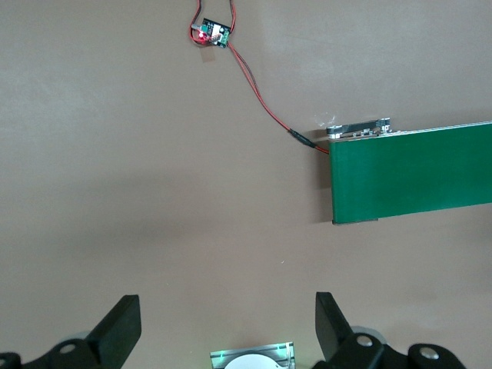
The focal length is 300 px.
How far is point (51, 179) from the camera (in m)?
0.571
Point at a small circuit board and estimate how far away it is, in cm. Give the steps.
Position in the image: (217, 32)
Edge pixels: (201, 28), (227, 38)
Span in pixels = √((227 − 201)² + (38 − 28)²) = 28 px
Physical span ≈ 4.8 cm
Depth = focal length × physical span ÷ span in pixels = 300 × 4.8 ÷ 28 = 51.4 cm
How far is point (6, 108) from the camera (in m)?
0.534
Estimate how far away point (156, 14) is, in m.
0.506
